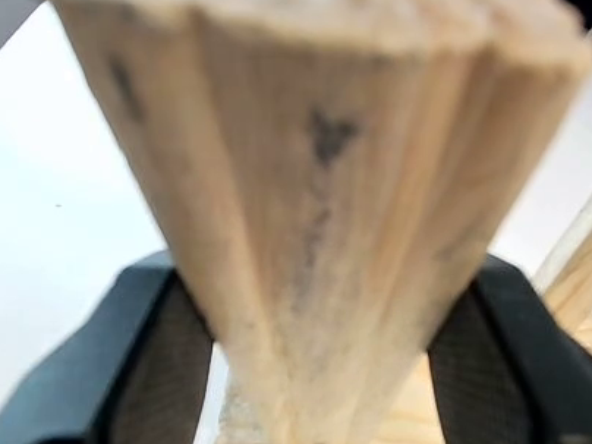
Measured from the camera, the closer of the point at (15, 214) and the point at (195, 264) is the point at (195, 264).
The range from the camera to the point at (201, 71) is 5 cm.
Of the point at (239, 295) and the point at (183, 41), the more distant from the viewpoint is the point at (239, 295).
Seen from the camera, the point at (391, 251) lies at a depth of 6 cm.
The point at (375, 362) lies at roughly 9 cm from the camera.
